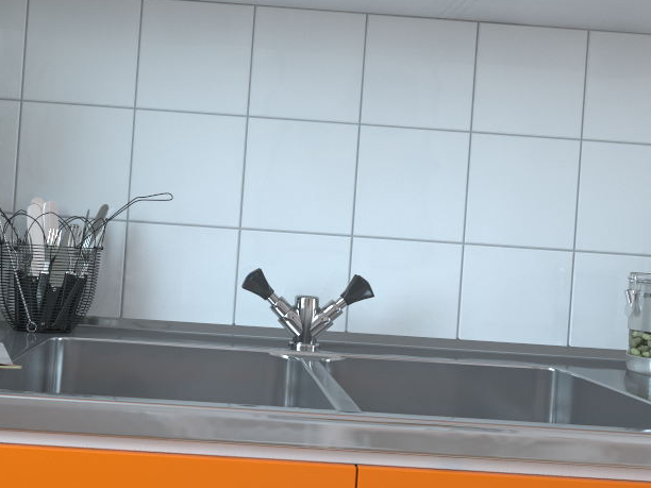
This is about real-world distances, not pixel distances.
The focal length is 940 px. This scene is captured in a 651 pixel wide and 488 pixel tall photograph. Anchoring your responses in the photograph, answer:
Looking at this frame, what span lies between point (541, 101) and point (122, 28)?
0.71 metres

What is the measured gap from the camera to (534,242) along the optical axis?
1613 millimetres

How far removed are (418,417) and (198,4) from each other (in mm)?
890

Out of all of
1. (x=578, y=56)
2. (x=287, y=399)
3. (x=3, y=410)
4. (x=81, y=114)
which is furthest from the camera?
(x=578, y=56)

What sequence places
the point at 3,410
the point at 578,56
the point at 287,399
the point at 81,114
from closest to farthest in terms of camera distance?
the point at 3,410 → the point at 287,399 → the point at 81,114 → the point at 578,56

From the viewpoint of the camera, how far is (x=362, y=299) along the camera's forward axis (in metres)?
1.45

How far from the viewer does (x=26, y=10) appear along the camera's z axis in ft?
4.95

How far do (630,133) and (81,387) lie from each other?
0.99 meters

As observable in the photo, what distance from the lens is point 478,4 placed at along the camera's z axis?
1.50 metres

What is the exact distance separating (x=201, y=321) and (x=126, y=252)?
169mm

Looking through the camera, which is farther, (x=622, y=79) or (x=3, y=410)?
(x=622, y=79)

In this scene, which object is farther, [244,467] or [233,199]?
[233,199]

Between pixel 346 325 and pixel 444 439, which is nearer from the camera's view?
pixel 444 439

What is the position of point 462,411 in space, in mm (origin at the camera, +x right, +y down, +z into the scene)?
(201, 249, 1425)

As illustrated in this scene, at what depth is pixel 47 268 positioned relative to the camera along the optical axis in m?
1.44

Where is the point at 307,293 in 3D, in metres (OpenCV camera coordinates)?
(-0.03, 0.08, 1.57)

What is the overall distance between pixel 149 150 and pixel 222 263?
222 mm

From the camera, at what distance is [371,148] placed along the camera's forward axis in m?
1.58

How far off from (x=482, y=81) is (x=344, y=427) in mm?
866

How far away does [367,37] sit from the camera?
5.17 ft

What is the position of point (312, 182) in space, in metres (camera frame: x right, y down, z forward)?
(-0.02, -0.10, 1.57)

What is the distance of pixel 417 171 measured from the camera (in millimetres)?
1589

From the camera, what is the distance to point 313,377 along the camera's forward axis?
1187 millimetres
